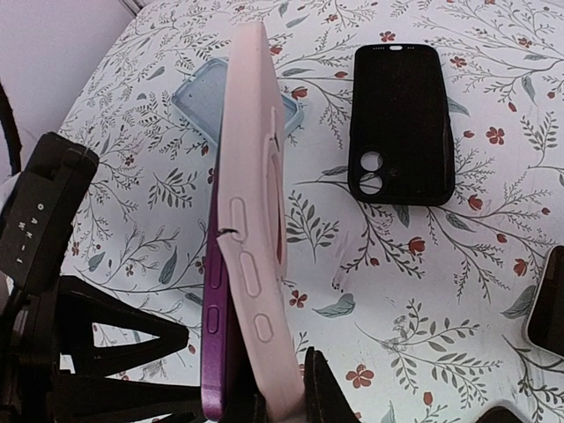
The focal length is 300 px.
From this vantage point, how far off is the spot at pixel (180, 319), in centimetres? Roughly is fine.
~22 cm
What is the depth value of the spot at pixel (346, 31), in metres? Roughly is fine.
~0.27 m
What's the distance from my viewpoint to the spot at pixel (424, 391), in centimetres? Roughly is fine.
~15 cm
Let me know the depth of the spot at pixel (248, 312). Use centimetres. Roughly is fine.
~7 cm
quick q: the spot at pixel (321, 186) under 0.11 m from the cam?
no
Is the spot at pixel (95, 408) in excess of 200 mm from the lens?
no
